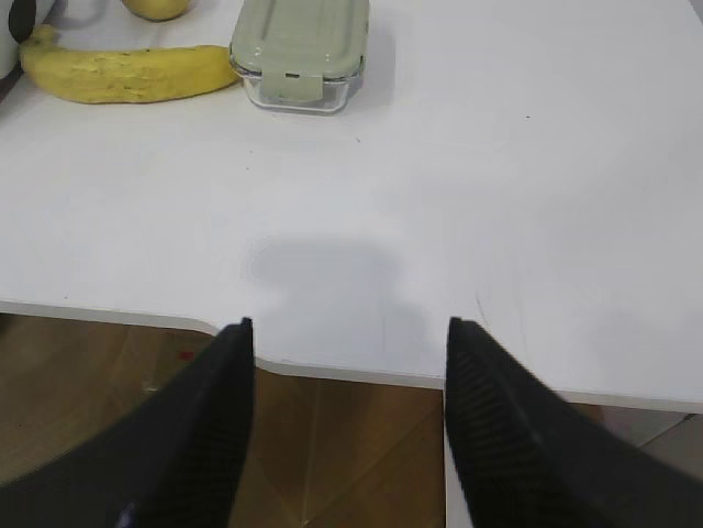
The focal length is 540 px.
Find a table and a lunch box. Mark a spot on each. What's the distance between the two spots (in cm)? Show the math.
Table: at (526, 197), depth ≈ 42.4 cm
Lunch box: at (299, 51), depth ≈ 41.6 cm
Difference in the image plane ≈ 21.0 cm
Depth difference = 42.4 - 41.6 = 0.8 cm
Total distance = √(difference in the image plane² + depth difference²) = √(21.0² + 0.8²) = 21.0 cm
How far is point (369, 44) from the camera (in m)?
0.529
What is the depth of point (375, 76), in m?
0.501
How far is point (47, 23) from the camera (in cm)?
51.8
